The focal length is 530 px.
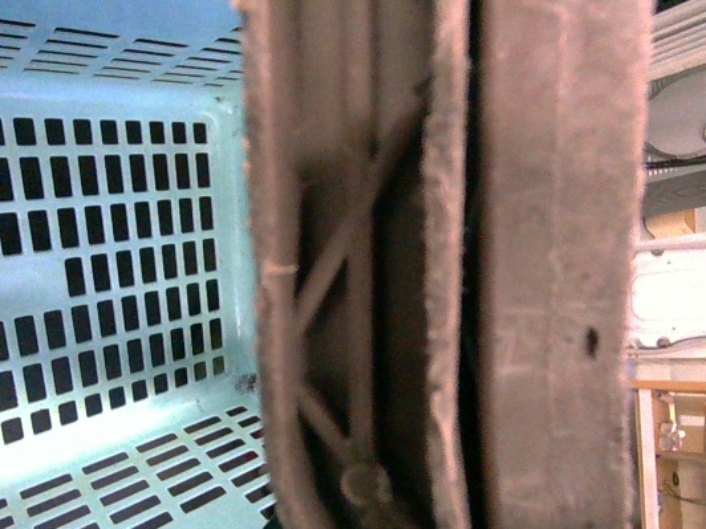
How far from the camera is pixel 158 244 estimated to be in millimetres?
313

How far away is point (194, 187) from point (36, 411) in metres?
0.15

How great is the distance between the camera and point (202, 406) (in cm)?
34.1

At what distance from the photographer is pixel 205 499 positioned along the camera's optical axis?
27.1 centimetres

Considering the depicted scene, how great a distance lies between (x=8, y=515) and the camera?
0.26 meters

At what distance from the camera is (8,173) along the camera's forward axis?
0.841ft

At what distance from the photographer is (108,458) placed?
11.75 inches

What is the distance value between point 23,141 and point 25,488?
17.5 centimetres

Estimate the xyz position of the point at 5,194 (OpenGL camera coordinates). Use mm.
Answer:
(-166, 34, -256)

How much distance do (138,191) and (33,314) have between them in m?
0.08

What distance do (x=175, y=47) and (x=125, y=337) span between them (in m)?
0.17

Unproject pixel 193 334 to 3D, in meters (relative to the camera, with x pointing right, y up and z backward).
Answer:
(-0.101, -0.045, -0.338)

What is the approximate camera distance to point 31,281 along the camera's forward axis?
270 millimetres

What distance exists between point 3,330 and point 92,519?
0.337 ft

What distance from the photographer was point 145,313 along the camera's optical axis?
1.002 feet

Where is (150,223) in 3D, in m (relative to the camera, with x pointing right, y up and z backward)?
(-0.116, 0.024, -0.308)

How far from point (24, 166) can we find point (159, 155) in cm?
6.9

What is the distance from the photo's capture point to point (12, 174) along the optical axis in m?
0.26
